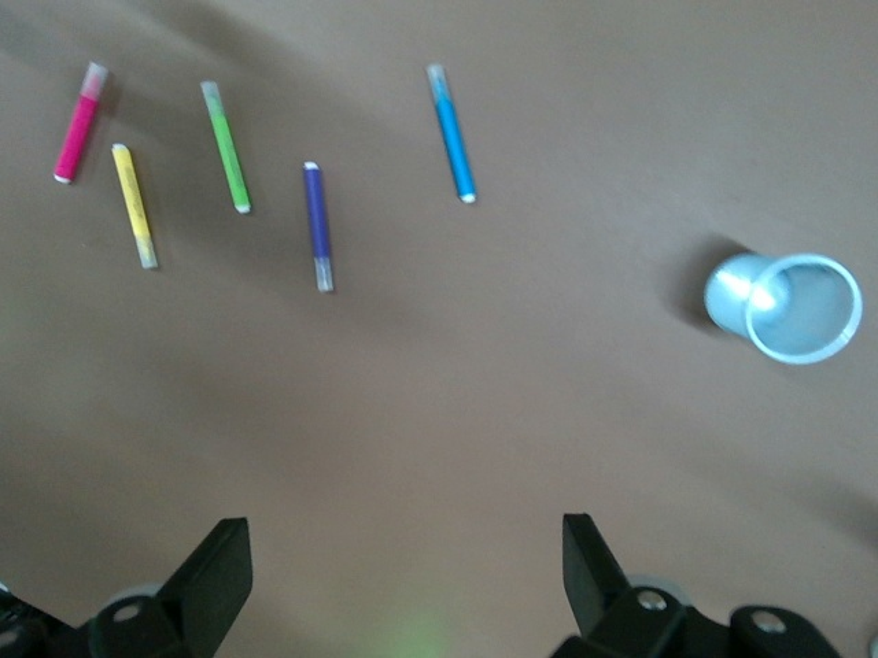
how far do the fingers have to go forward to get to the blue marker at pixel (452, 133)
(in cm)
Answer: Moving straight along its axis, the tool tip reaches the level of the blue marker at pixel (452, 133) after 38.1 centimeters.
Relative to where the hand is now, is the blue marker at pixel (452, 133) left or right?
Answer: In this image, the blue marker at pixel (452, 133) sits on the gripper's right.
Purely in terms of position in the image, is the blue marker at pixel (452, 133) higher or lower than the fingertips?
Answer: In the image, the blue marker at pixel (452, 133) appears higher than the fingertips.
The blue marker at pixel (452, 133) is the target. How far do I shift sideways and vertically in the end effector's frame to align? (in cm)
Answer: The alignment correction needed for the blue marker at pixel (452, 133) in gripper coordinates is 2.4 centimeters right and 21.0 centimeters up.
